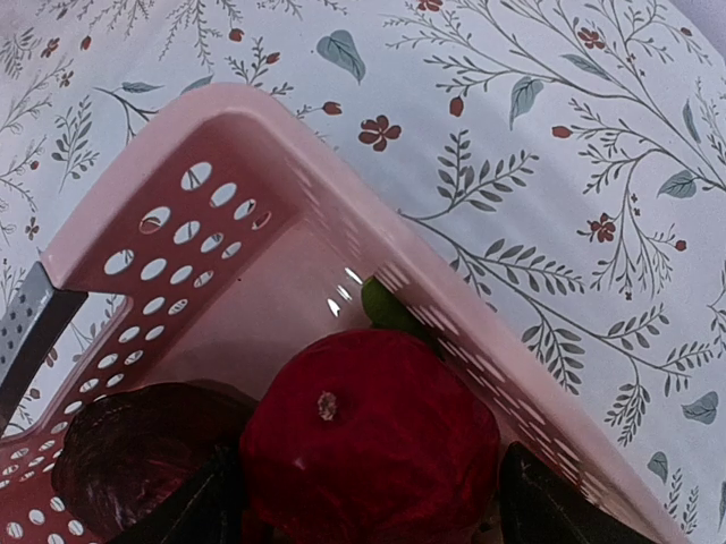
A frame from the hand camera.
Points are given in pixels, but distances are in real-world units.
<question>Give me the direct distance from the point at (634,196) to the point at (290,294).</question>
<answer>16.2 cm</answer>
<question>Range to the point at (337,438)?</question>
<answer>7.5 cm</answer>
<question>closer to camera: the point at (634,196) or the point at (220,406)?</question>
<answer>The point at (220,406)</answer>
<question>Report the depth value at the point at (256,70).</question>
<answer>16.0 cm</answer>
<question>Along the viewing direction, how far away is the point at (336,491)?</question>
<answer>7.3 cm</answer>
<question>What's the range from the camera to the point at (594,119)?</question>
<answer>15.3 cm</answer>
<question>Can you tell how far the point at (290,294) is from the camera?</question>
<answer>14.7 cm</answer>
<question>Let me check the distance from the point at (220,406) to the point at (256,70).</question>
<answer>14.5 cm</answer>
